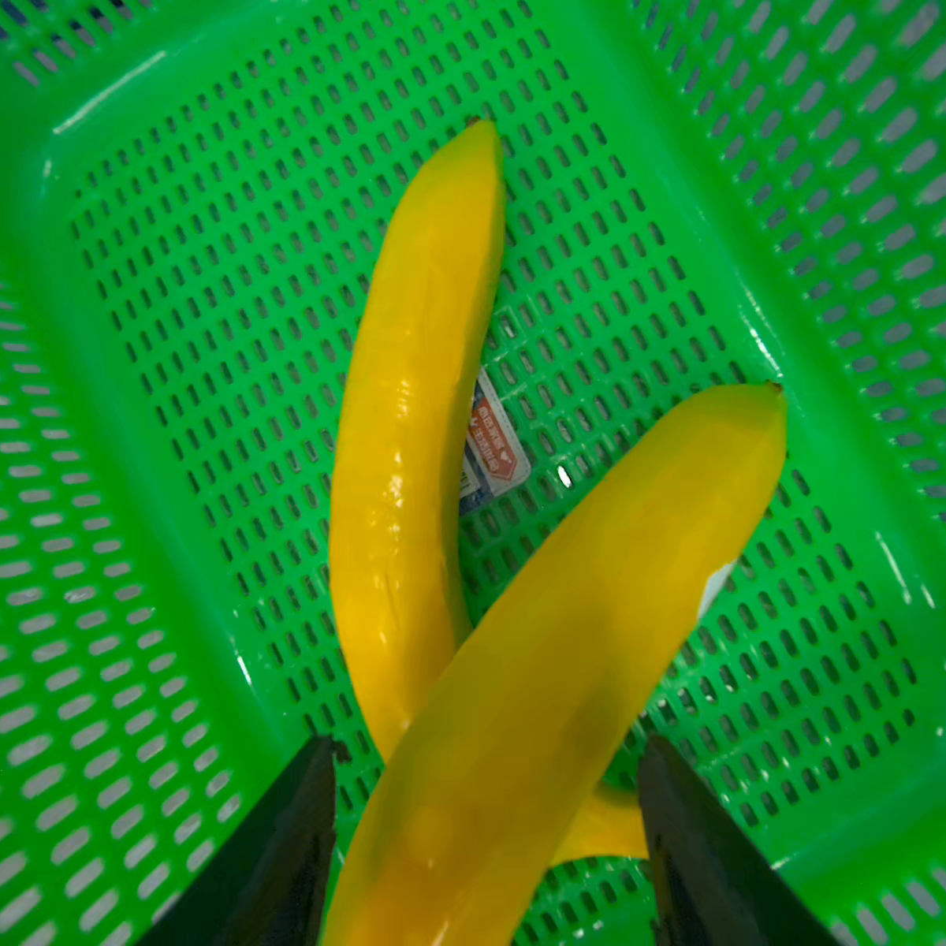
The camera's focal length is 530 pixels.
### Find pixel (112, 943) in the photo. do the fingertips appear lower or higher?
Higher.

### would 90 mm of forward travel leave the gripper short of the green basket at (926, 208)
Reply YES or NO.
NO.

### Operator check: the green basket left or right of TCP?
Right.

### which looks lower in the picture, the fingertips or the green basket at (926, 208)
The fingertips.

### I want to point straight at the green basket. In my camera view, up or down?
Up.

